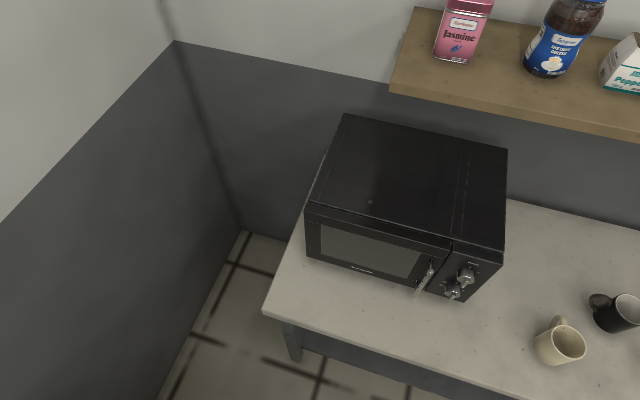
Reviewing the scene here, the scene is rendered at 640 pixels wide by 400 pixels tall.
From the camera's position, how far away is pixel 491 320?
0.972 metres

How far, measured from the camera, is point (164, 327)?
152.0cm

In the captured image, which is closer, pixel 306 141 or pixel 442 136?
pixel 442 136

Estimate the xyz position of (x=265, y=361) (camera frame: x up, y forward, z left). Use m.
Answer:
(-0.769, 1.707, 0.260)

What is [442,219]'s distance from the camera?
835 mm

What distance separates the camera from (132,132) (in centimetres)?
104.3

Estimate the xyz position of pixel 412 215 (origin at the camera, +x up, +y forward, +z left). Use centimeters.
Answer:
(-3.6, 84.1, -21.7)

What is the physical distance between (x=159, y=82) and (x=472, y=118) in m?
0.934

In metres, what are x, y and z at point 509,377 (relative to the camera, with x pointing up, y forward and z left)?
(-0.443, 0.894, -0.473)

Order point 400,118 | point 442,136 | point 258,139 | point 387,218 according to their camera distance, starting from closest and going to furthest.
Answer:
point 387,218, point 442,136, point 400,118, point 258,139

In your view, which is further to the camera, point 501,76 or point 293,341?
point 293,341

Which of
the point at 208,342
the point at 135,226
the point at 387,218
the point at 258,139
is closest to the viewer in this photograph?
the point at 387,218

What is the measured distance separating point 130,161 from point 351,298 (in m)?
0.762

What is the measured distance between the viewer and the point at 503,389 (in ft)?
2.887

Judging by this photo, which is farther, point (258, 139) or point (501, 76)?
point (258, 139)

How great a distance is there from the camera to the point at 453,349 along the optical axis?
930 millimetres

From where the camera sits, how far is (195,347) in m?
1.741

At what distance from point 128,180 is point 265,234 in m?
1.047

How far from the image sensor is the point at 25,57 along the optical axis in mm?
708

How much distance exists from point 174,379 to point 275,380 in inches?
18.44

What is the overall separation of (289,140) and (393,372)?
1031 millimetres

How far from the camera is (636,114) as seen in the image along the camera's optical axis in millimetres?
617

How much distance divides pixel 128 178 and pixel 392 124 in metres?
0.796
